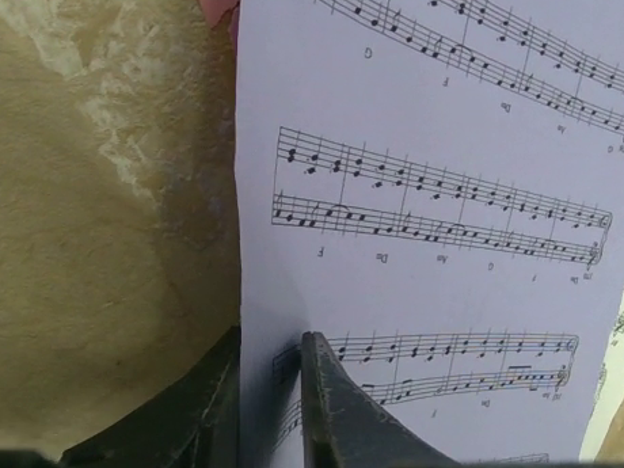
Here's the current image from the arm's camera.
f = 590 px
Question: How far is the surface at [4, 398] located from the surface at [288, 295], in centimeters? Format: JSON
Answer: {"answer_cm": 7.0}

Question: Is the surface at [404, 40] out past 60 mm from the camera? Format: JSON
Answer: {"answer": true}

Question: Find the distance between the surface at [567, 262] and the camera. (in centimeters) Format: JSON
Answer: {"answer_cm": 22.7}

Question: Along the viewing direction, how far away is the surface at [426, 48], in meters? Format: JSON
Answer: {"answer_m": 0.165}

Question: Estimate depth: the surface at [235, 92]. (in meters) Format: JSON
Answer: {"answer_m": 0.142}

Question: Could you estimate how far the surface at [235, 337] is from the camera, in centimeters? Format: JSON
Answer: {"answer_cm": 13.1}

